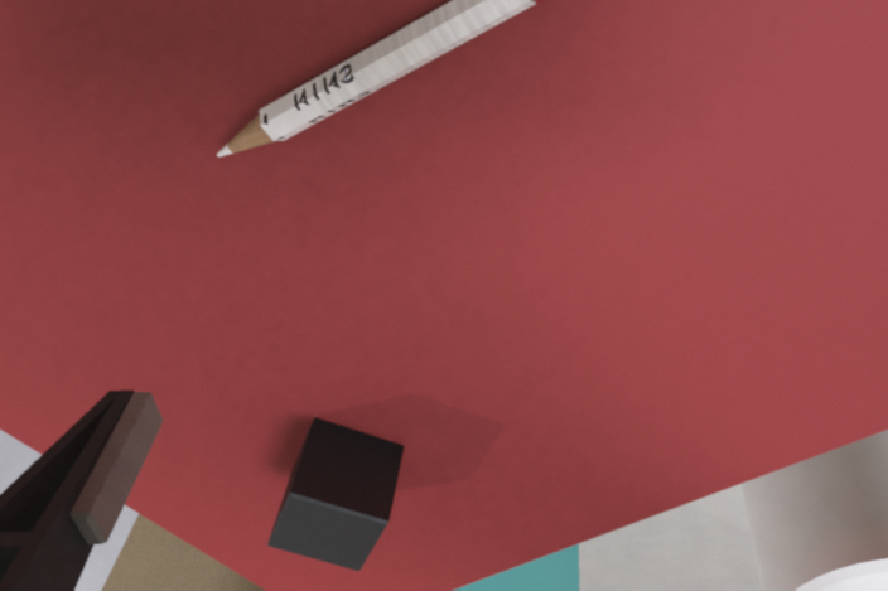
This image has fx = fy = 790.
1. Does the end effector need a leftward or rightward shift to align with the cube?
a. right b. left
b
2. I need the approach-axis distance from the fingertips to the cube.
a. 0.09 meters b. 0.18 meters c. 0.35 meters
a
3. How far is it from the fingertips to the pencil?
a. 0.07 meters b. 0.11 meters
b
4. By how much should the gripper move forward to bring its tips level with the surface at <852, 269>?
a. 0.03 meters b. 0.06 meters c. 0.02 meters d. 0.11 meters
d
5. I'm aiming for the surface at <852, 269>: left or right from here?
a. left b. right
b
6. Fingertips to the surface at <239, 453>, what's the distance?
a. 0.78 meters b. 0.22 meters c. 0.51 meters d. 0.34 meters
b
